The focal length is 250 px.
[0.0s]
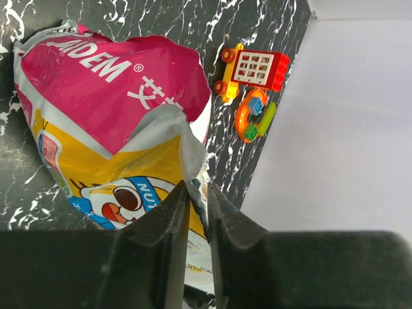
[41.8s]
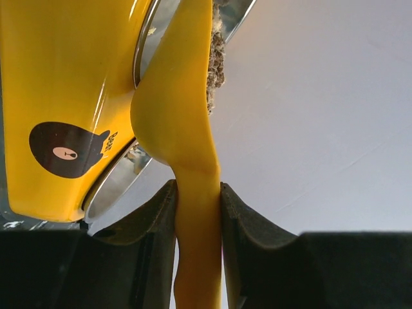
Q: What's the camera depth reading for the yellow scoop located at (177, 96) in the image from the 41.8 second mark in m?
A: approximately 0.120m
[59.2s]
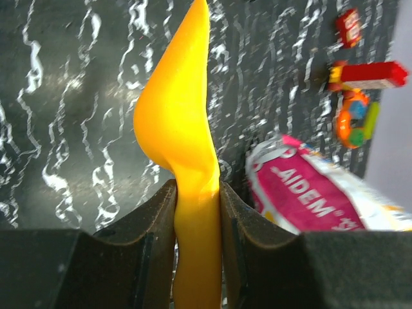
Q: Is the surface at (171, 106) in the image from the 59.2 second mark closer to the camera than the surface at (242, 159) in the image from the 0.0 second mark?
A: yes
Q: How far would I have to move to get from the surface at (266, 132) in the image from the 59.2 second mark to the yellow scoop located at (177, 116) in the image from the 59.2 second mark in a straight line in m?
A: approximately 0.379m
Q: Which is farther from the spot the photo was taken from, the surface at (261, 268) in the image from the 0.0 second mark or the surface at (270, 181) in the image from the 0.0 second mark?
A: the surface at (270, 181) in the image from the 0.0 second mark
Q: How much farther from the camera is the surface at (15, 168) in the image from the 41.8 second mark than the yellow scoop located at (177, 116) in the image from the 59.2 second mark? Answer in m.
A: 0.039m
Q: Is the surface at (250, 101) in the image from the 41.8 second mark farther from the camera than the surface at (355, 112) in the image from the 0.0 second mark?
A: no
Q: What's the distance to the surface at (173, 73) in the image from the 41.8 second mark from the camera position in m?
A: approximately 0.121m
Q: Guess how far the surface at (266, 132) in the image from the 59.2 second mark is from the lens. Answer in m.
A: approximately 0.476m
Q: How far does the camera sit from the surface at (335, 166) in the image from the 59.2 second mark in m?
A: approximately 0.370m
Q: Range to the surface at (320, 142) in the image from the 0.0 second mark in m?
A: approximately 0.714m
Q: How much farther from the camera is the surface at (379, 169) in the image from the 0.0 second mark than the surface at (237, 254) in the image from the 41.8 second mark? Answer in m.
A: 0.549m
